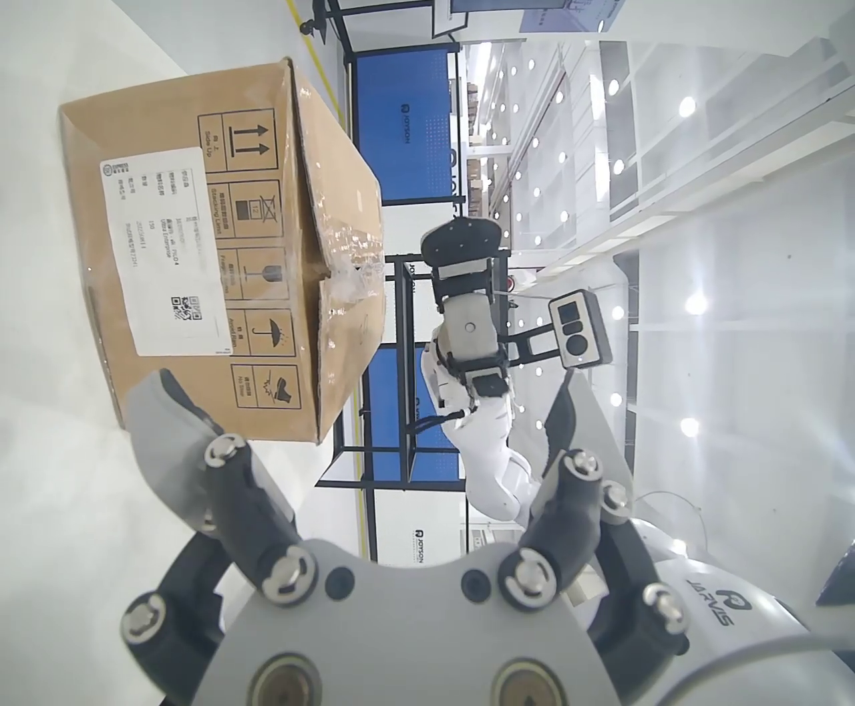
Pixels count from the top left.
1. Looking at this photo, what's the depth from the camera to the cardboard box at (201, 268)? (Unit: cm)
Approximately 19.8 cm.
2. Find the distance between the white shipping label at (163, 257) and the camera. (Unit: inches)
Somewhere near 7.8 in.
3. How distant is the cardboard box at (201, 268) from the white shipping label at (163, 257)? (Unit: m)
The distance is about 0.026 m.
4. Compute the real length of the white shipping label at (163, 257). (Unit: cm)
I'd guess 12.7 cm.
